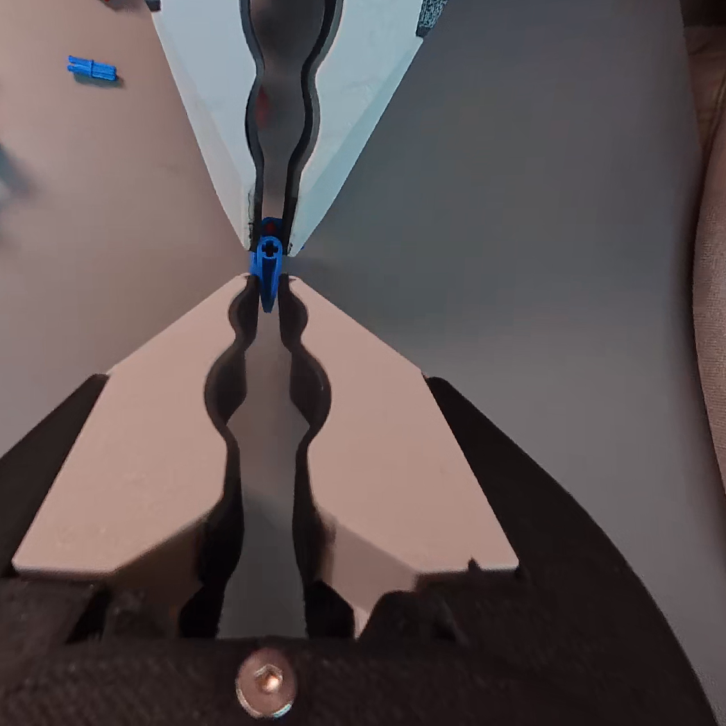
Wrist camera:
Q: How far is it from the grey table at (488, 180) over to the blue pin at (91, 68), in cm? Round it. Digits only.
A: 15
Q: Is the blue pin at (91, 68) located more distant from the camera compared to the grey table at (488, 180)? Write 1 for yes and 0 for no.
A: 0
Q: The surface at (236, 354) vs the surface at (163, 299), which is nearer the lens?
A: surface at (236, 354)
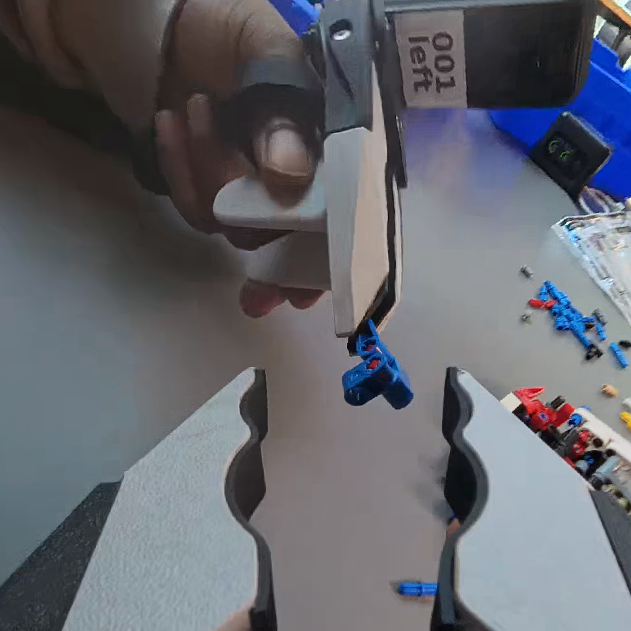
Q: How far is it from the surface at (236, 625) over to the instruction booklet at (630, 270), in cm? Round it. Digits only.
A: 58
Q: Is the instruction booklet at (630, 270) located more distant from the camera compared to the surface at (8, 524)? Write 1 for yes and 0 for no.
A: 1
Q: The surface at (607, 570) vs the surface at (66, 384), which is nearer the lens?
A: surface at (607, 570)
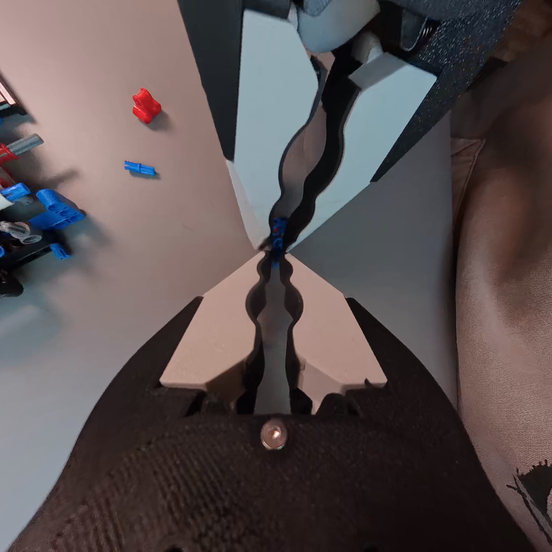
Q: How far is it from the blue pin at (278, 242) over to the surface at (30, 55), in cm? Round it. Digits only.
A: 18
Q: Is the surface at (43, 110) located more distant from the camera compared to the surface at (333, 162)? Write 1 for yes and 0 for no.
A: 1
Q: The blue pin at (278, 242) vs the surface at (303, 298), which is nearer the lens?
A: surface at (303, 298)
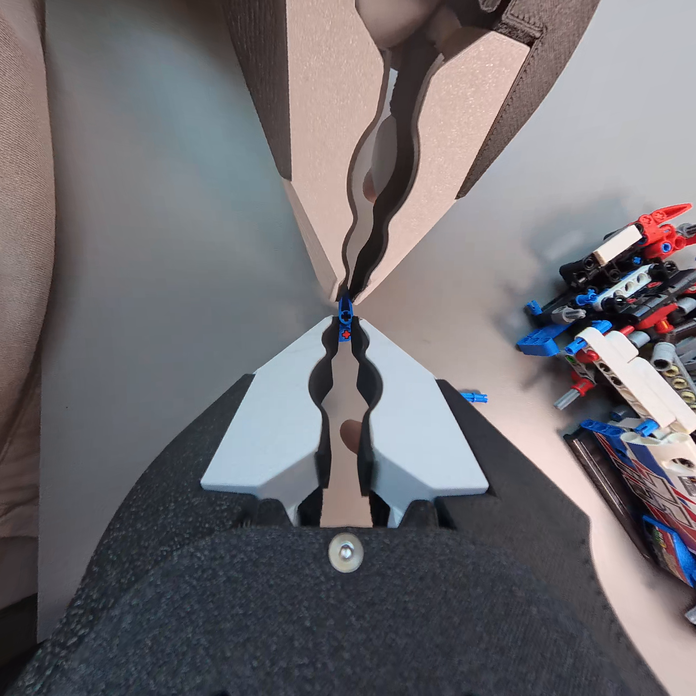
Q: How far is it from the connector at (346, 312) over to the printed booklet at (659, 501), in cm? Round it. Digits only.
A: 20
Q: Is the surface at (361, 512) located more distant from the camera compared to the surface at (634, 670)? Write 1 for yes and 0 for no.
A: 1
